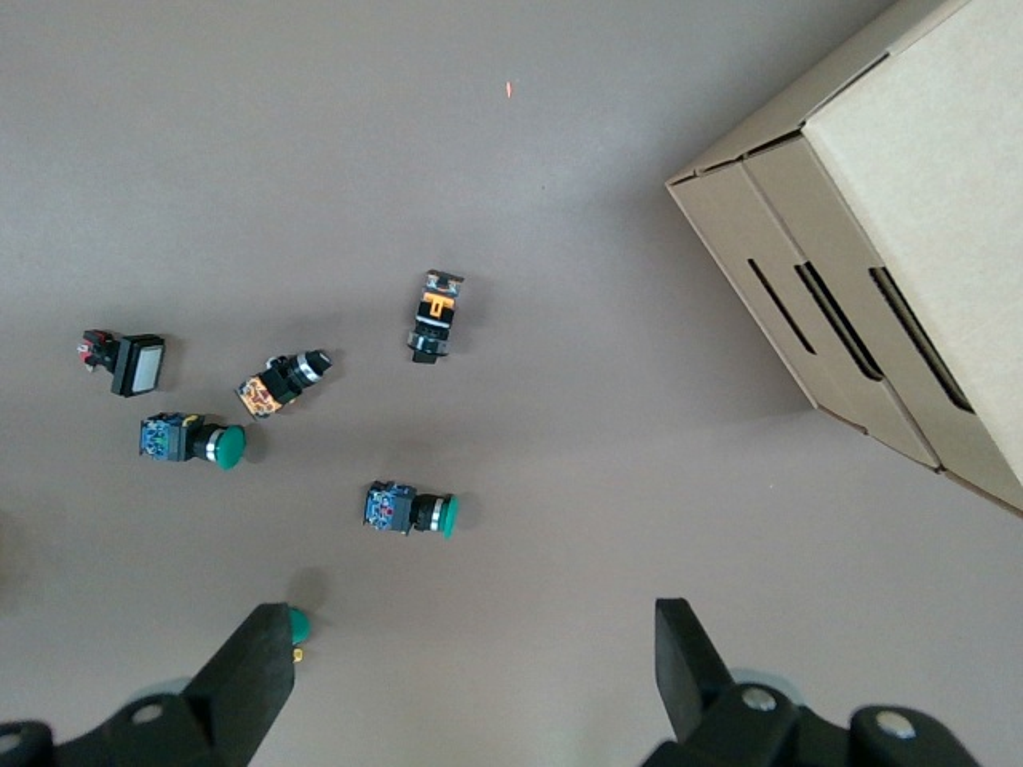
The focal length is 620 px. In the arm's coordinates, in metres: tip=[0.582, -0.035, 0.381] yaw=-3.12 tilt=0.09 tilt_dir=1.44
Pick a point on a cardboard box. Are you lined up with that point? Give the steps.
Cardboard box: pixel (894, 240)
Where the gripper would land: (504, 363)
Error right in the image ≈ 0.180 m
Error up in the image ≈ 0.097 m
Image right, in the arm's axes = (cos(yaw), sin(yaw)) = (cos(-3.12), sin(-3.12)) = (-1.000, -0.022)
Image up, in the arm's axes = (-sin(yaw), cos(yaw)) = (0.022, -1.000)
Move = error right × image right + error up × image up = 0.180 × (-1.000, -0.022) + 0.097 × (0.022, -1.000) = (-0.178, -0.101) m
Target = tip + move = (0.582, -0.035) + (-0.178, -0.101) = (0.404, -0.136) m
Length of the move = √((-0.178)² + (-0.101)²) = 0.205 m
Lined up (within 0.02 m)? 0.205 ≥ 0.02, so no
